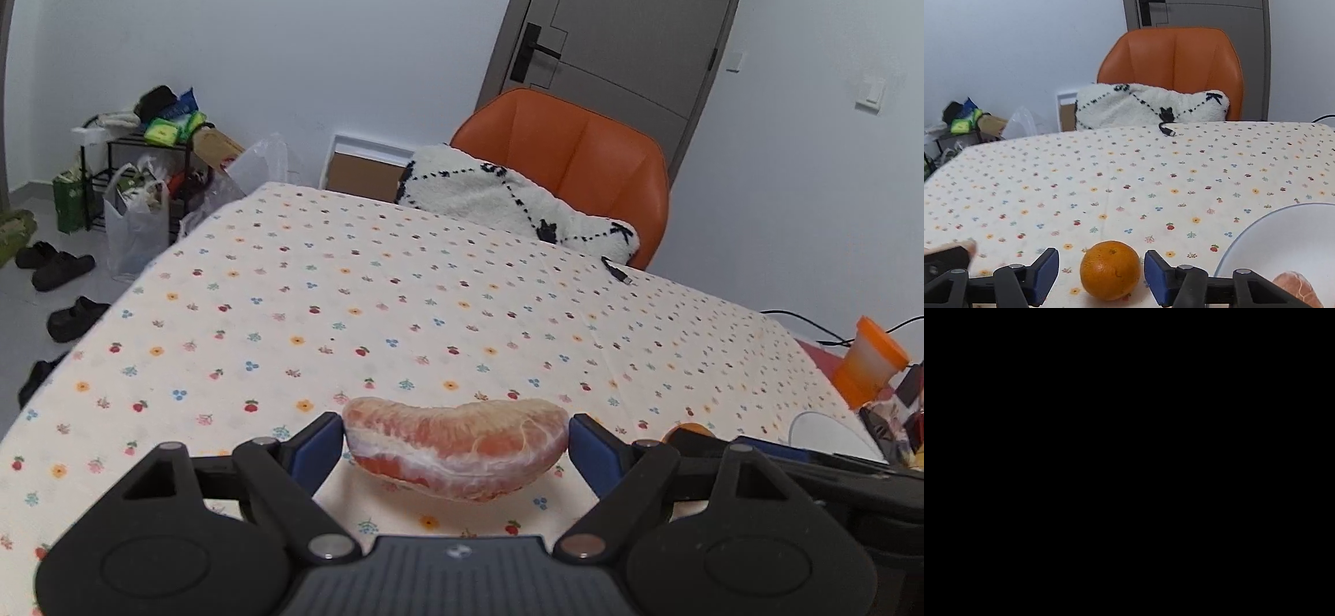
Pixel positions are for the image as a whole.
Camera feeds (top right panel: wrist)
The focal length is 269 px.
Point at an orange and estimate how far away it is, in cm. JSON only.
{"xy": [1110, 271], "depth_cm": 16.5}
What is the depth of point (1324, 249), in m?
0.151
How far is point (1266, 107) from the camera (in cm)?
145.0
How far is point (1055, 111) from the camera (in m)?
1.672
